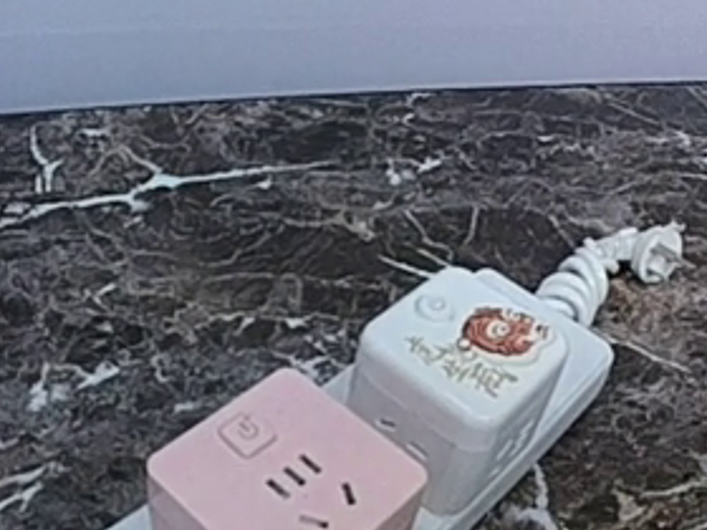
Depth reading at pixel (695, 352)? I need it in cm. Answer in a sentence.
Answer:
Relative to the camera, pixel (695, 352) sits at a depth of 42.8 cm.
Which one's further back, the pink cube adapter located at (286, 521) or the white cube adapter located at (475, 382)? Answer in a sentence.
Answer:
Looking at the pink cube adapter located at (286, 521) and the white cube adapter located at (475, 382), the one further back is the white cube adapter.
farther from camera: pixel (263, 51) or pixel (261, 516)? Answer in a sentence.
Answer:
Given pixel (263, 51) and pixel (261, 516), the farther one from the lens is pixel (263, 51).
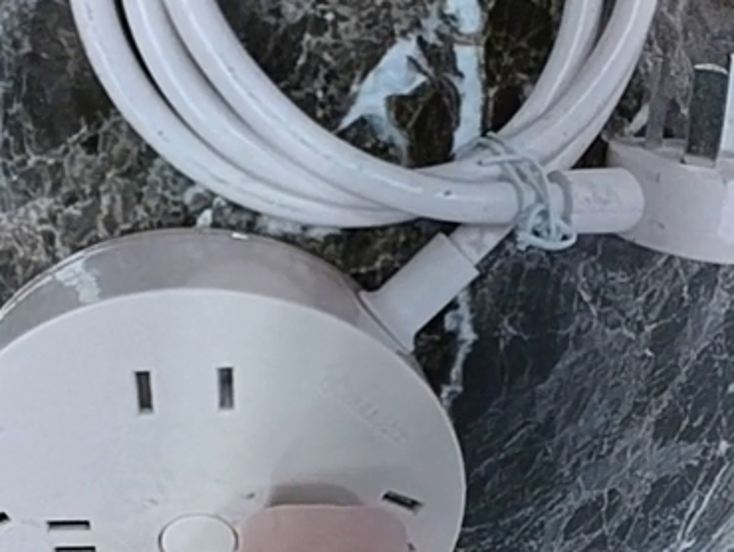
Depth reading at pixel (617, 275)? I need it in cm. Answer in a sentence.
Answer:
Relative to the camera, pixel (617, 275) sits at a depth of 14.7 cm.
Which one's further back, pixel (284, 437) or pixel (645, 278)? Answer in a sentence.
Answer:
Looking at pixel (284, 437) and pixel (645, 278), the one further back is pixel (645, 278).
